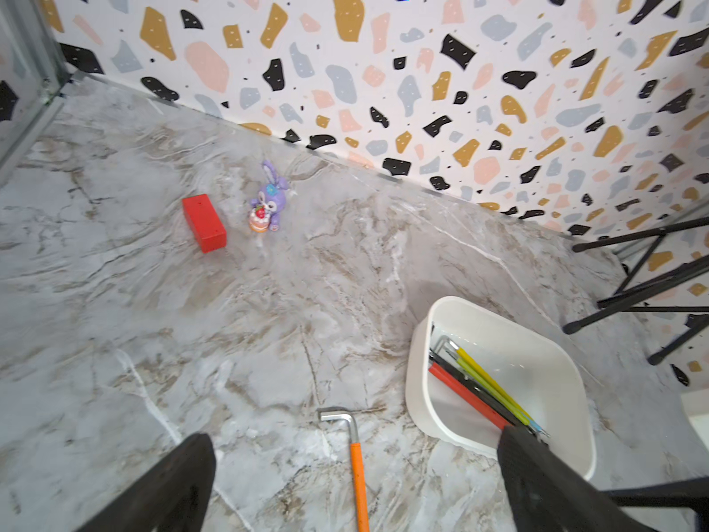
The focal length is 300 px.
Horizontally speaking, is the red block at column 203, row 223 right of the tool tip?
No.
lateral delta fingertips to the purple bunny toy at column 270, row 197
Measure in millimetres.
Just about 106 mm left.
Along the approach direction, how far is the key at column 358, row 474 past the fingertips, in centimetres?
The key at column 358, row 474 is 12.3 cm ahead.
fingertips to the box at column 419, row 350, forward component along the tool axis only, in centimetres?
Something like 21.0 cm.
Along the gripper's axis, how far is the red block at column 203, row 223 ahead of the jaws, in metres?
The red block at column 203, row 223 is 0.270 m ahead.
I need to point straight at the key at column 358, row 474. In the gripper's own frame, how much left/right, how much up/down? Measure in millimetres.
Shift 1 mm right and 215 mm down.
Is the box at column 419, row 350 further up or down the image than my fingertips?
The box at column 419, row 350 is further up in the image.
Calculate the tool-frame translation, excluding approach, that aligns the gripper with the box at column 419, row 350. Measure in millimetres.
Go 72 mm right and 138 mm down.
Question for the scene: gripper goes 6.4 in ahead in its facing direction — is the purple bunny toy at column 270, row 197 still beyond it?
Yes.
